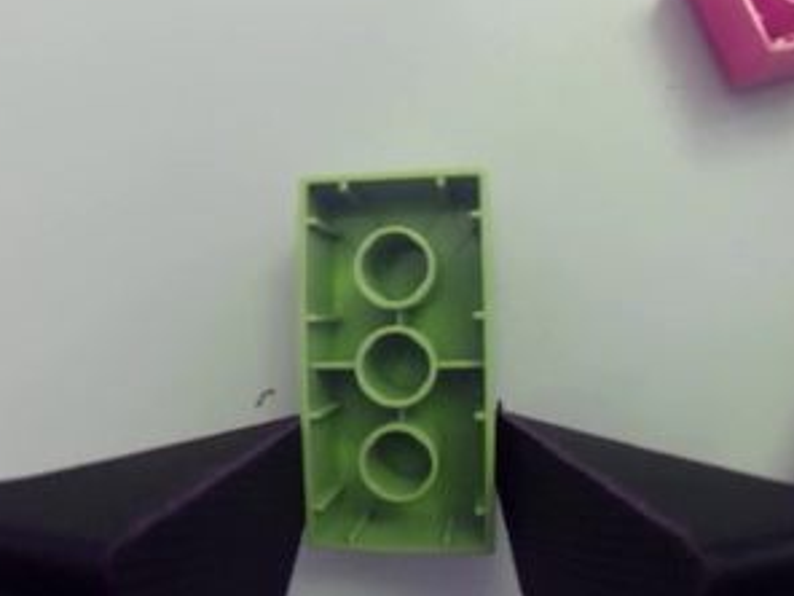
distance camera to the lime green brick:
9.9 cm
the lime green brick width (real):
3.0 cm
the lime green brick span:
6.2 cm
